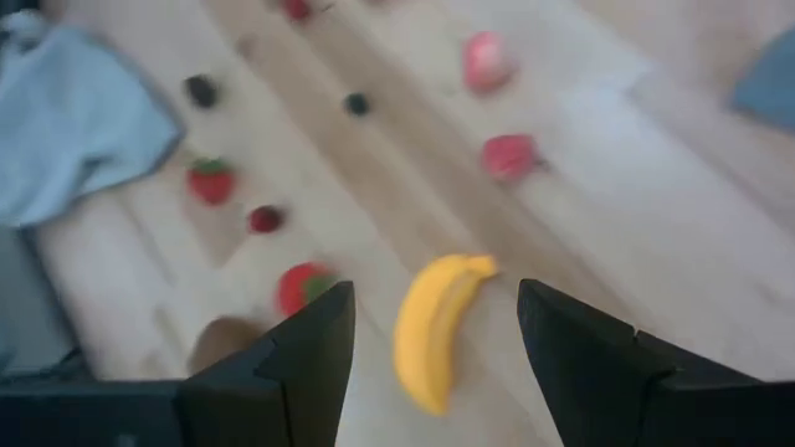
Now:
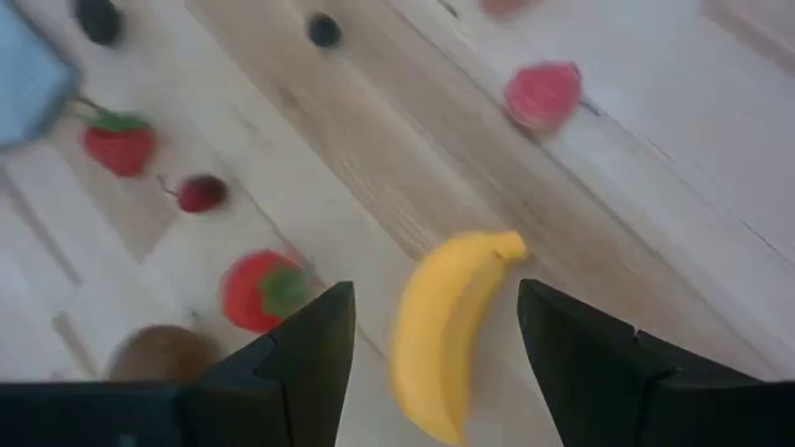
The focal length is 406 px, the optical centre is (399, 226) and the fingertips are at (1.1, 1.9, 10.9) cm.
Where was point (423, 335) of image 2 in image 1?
[413, 327]
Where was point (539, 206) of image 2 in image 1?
[507, 236]
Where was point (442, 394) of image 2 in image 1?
[426, 372]
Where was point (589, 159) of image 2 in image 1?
[543, 203]
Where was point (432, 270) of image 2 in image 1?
[423, 281]
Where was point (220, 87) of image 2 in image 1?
[283, 143]
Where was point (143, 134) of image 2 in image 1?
[226, 175]
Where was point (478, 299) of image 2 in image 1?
[456, 305]
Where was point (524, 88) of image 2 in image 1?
[492, 153]
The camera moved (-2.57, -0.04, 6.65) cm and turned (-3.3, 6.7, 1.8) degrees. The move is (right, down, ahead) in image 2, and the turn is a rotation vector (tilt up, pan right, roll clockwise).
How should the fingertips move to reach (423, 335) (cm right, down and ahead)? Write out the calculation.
Same point in image 1: (413, 327)
Lens distortion: small
Corrected for the turn = (413, 327) rotated by (3.3, -6.7, -1.8) degrees = (368, 303)
Shift in x = 368 - 423 = -55 px
Pixels from centre = 368 - 399 = -31 px
Depth = (focal length * move right - pixels from centre * move ahead) / shift = (406 * (-2.57) - (-31) * 6.65) / (-55) = (-1043.42 - (-206.15)) / (-55) = -837.27 / (-55) = 15.2 cm
Right of the camera = (x - centre x) * depth / focal length = (423 - 399) * 15.2 / 406 = 0.9 cm
Down from the camera = (y - centre y) * depth / focal length = (335 - 226) * 15.2 / 406 = 4.1 cm
From the fingertips = (right, down, depth) - fingertips = (0.9, 4.1, 15.2) - (1.1, 1.9, 10.9) = (-0.2, 2.2, 4.3) cm
Between the fingers? no
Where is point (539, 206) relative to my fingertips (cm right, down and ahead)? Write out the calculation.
Same point in image 1: (507, 236)
Lens distortion: small
Corrected for the turn = (507, 236) rotated by (3.3, -6.7, -1.8) degrees = (457, 210)
Shift in x = 457 - 539 = -82 px
Pixels from centre = 457 - 399 = 58 px
Depth = (focal length * move right - pixels from centre * move ahead) / shift = (406 * (-2.57) - 58 * 6.65) / (-82) = (-1043.42 - 385.7) / (-82) = -1429.12 / (-82) = 17.4 cm
Right of the camera = (x - centre x) * depth / focal length = (539 - 399) * 17.4 / 406 = 6.0 cm
Down from the camera = (y - centre y) * depth / focal length = (206 - 226) * 17.4 / 406 = -0.9 cm
From the fingertips = (right, down, depth) - fingertips = (6.0, -0.9, 17.4) - (1.1, 1.9, 10.9) = (4.9, -2.8, 6.5) cm
Between the fingers? no
